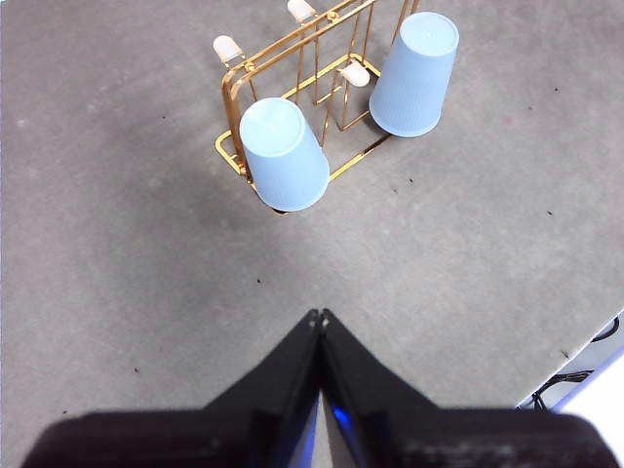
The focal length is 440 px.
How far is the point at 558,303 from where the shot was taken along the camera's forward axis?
0.483 m

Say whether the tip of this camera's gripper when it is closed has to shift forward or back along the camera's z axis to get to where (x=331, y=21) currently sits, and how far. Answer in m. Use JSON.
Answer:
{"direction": "forward", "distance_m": 0.263}

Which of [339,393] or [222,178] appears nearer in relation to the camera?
[339,393]

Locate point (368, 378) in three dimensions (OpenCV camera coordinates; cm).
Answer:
(1.0, 2.9, 8.9)

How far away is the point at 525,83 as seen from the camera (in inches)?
23.40

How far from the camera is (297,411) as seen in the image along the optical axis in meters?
0.091

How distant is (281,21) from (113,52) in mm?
226

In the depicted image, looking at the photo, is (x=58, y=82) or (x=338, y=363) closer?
(x=338, y=363)

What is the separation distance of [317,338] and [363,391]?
2.9 cm

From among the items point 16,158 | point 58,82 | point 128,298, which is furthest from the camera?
point 58,82

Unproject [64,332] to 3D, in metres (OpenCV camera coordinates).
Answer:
(-0.256, 0.099, 0.448)

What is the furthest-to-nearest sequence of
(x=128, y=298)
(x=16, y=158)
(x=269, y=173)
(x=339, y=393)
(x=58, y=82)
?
(x=58, y=82)
(x=16, y=158)
(x=128, y=298)
(x=269, y=173)
(x=339, y=393)

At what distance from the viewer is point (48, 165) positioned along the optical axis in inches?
20.30

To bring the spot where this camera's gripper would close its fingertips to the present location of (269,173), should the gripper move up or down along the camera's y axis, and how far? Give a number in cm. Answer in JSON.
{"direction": "up", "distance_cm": 8.2}

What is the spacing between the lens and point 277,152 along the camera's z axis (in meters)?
0.369

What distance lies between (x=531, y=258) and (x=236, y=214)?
1.109 ft

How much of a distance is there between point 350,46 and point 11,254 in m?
0.457

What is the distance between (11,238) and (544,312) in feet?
1.907

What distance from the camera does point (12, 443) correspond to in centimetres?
40.8

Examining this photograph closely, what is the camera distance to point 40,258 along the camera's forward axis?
47.5cm

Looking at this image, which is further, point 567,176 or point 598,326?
point 567,176

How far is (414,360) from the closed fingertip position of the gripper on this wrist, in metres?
0.351

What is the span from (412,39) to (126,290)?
1.251 feet

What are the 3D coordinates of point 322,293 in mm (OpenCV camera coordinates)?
(3, 64, 476)

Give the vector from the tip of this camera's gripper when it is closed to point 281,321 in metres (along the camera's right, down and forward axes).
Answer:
(-0.040, 0.064, 0.330)

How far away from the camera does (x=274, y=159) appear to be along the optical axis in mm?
372

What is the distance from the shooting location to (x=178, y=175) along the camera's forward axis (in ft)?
1.706
